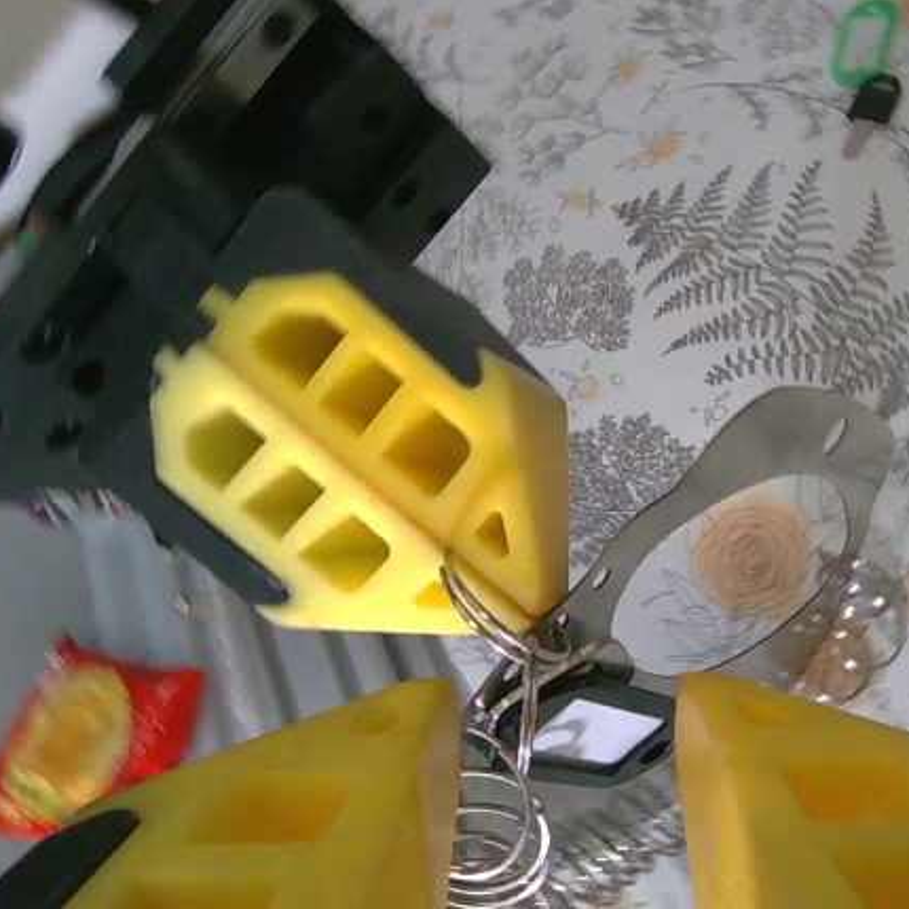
how should u move the fingers to reach the green-headed key at pixel [861, 47] (side, height, depth)
Answer:
131 mm to the right, 60 mm up and 311 mm forward
how should u move the fingers to reach the black tag at pixel [605, 726] (side, height, depth)
Answer:
6 mm to the right, 29 mm down and 25 mm forward
